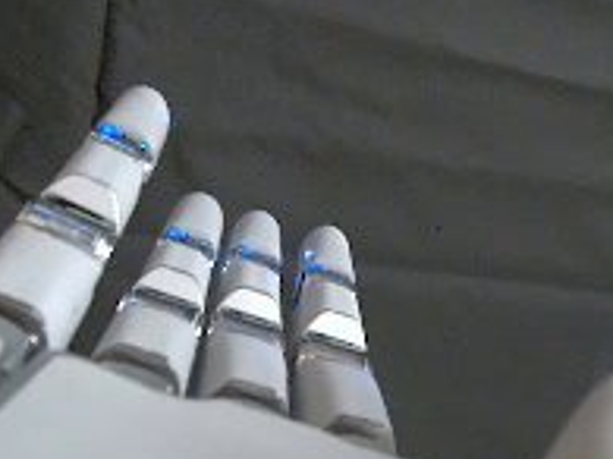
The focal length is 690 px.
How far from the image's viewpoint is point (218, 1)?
61.6 cm

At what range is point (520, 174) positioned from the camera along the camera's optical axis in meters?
0.72

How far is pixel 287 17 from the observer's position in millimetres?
633

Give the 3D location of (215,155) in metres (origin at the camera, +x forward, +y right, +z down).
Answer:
(0.640, -0.078, -0.061)

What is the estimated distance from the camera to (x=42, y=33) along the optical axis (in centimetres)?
58.5

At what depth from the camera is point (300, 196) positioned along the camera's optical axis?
66.7 cm

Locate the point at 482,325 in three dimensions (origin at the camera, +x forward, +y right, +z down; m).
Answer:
(0.742, 0.196, 0.097)

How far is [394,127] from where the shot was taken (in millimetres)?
677

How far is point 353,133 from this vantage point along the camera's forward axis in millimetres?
668

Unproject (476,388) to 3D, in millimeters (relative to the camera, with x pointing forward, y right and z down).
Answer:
(756, 192, 163)

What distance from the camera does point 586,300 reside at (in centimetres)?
76.7

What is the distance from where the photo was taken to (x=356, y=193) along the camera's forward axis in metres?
0.68
